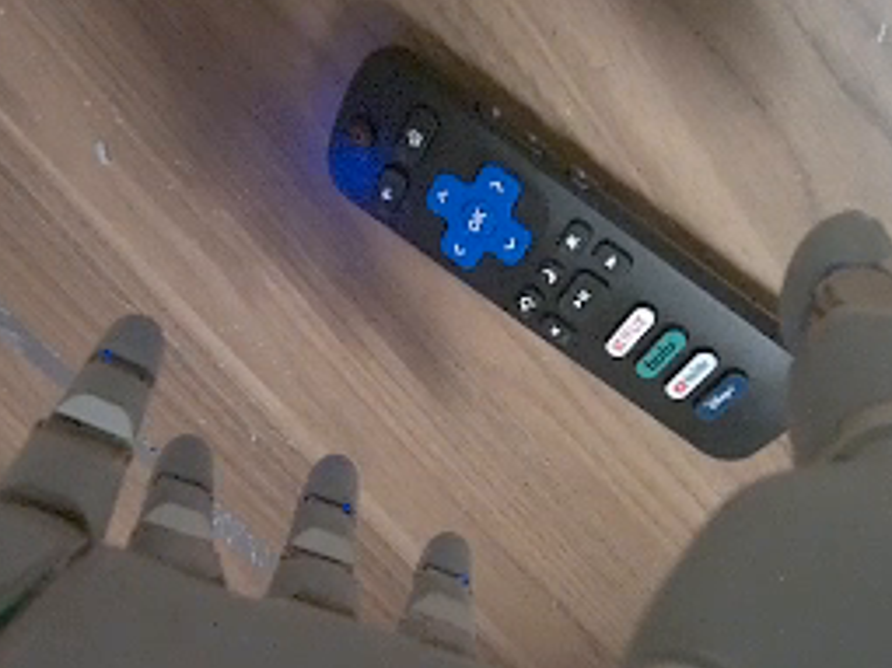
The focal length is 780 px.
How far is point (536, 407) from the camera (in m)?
0.253
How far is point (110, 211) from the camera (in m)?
0.267
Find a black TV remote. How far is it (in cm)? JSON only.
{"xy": [484, 194], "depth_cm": 19.3}
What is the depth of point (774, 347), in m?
0.194
